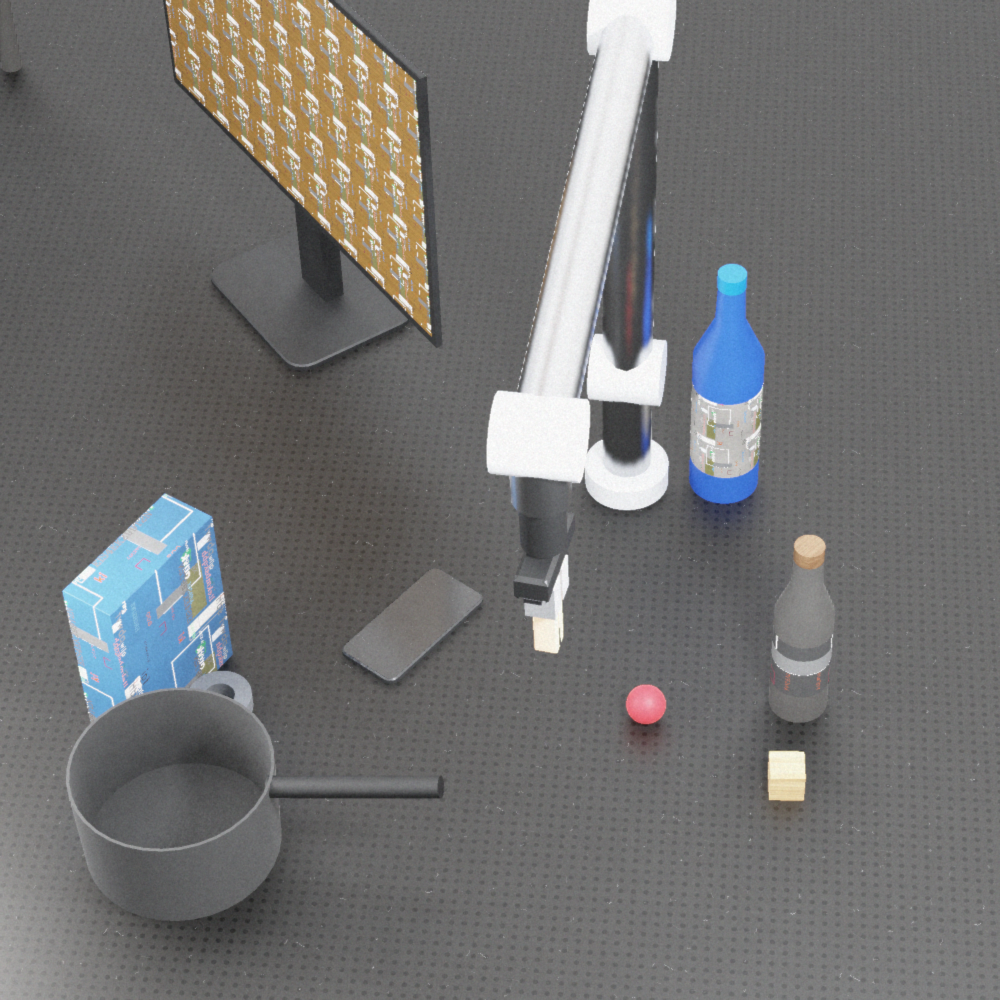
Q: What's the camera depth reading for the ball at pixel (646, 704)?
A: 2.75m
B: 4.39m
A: A
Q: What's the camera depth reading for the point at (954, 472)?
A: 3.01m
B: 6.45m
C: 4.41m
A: A
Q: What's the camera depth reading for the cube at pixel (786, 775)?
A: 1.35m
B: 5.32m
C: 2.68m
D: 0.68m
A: C
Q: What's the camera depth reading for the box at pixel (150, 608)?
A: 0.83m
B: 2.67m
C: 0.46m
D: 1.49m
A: B
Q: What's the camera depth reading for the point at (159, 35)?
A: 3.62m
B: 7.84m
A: A
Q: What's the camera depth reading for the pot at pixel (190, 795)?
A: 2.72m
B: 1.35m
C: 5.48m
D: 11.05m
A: A
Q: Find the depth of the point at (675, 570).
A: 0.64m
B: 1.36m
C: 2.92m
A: C
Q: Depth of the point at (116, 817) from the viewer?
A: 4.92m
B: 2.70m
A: B
